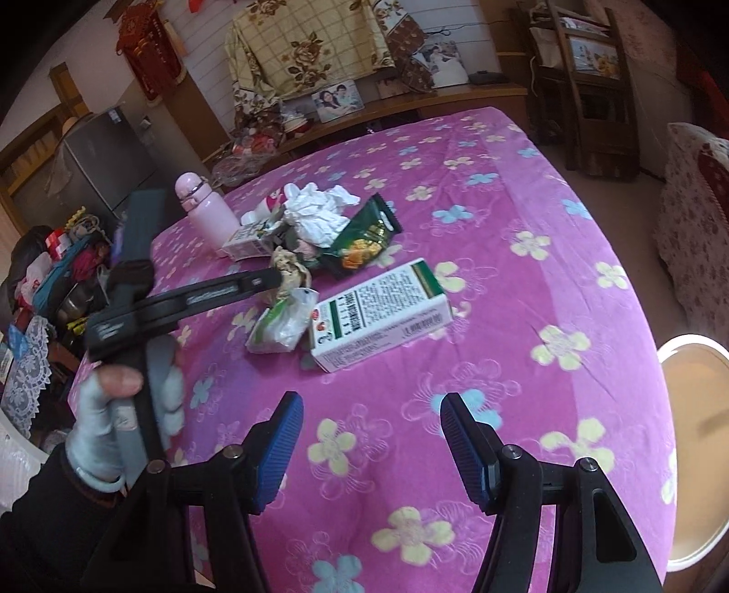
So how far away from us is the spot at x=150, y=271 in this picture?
13.6 cm from the camera.
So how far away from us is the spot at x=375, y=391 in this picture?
19.2 cm from the camera.
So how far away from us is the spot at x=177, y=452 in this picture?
22.1 cm from the camera.
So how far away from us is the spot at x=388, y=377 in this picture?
19.5 cm from the camera.
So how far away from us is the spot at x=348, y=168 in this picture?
48.5 cm from the camera.
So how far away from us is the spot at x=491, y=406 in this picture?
15.6 cm from the camera.
